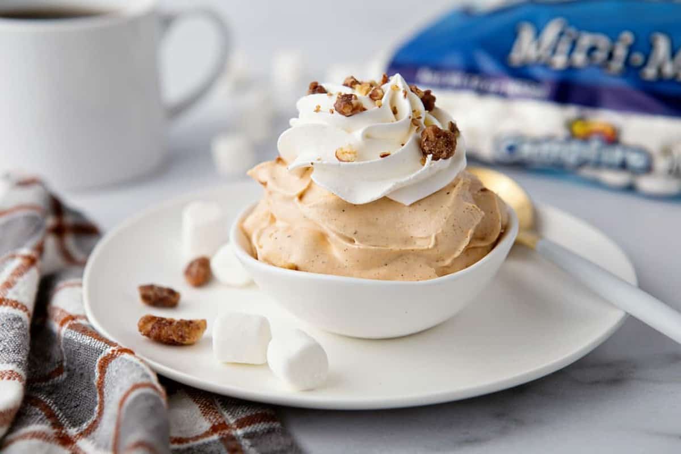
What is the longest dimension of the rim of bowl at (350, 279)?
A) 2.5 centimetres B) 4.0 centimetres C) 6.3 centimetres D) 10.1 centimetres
D
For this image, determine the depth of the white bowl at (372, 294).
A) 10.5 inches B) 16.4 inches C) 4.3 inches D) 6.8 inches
B
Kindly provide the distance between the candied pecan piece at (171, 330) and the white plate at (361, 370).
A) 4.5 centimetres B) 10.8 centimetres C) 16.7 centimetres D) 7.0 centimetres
D
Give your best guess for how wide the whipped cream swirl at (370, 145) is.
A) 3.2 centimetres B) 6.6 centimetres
B
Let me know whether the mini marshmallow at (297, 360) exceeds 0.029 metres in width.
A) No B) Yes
A
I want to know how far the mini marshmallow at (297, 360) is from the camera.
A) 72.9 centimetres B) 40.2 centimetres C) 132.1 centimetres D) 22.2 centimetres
B
